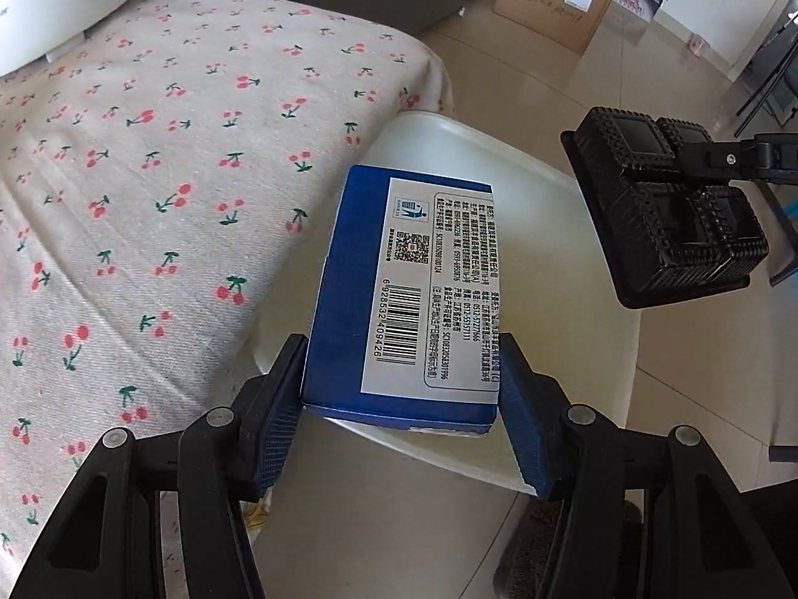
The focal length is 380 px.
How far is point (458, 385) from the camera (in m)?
0.090
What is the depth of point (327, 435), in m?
0.380
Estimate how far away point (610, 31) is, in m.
1.281
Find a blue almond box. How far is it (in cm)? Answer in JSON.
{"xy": [402, 351], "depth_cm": 9.3}
